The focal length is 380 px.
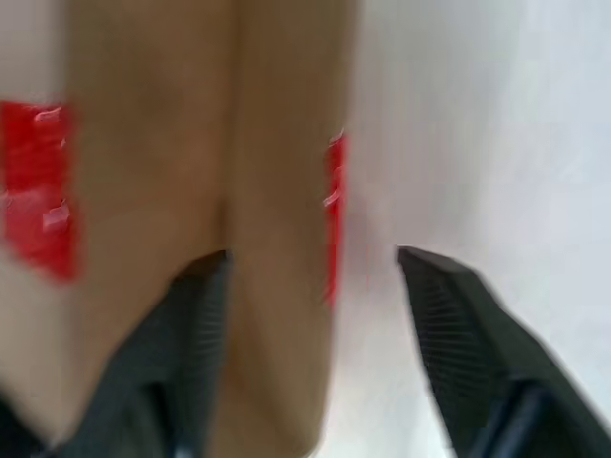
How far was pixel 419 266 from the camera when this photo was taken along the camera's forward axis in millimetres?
88

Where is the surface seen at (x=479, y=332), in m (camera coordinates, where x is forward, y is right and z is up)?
(0.065, 0.031, -0.018)

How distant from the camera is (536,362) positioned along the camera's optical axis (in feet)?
0.20

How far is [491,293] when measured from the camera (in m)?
0.07

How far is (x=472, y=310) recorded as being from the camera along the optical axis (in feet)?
0.23

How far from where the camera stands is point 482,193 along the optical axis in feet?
0.35

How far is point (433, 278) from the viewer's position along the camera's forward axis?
0.08m

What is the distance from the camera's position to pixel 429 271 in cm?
8.3

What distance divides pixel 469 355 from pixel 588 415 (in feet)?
0.06

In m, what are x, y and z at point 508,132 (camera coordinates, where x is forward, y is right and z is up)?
(0.103, 0.057, 0.027)

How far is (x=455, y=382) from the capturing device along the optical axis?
0.07 metres

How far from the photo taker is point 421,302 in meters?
0.09

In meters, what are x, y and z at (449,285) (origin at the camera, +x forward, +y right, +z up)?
(0.074, 0.029, -0.011)
